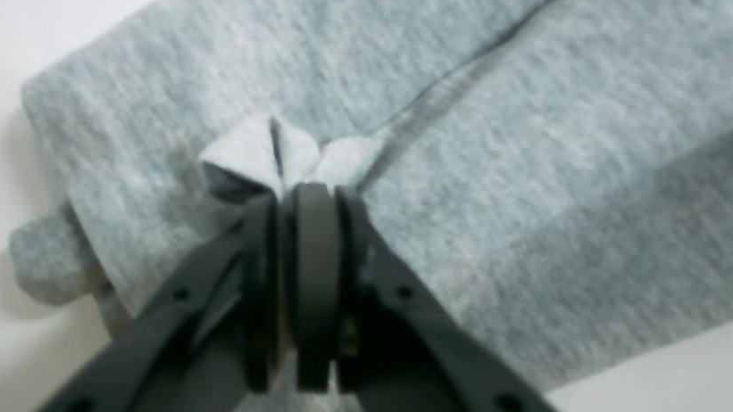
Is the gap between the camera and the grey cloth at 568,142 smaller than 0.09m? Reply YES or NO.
NO.
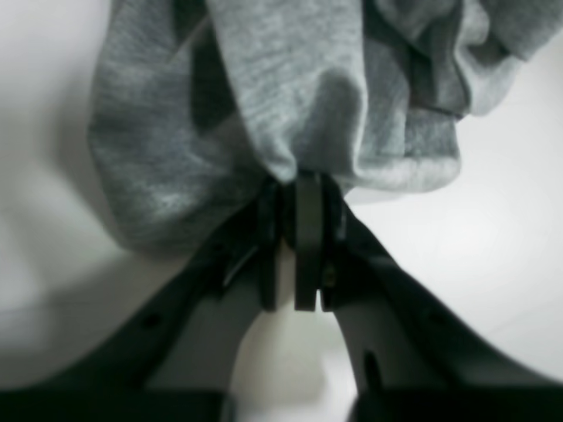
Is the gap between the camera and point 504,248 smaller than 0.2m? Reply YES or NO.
YES.
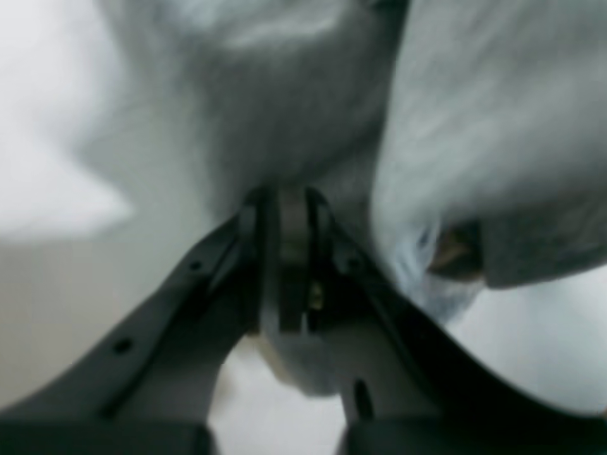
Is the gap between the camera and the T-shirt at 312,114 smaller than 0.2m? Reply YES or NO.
YES.
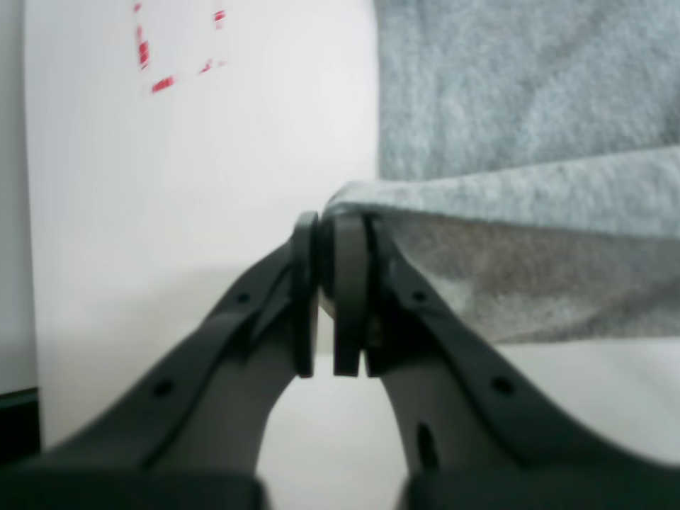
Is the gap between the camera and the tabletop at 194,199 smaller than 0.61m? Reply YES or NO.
YES.
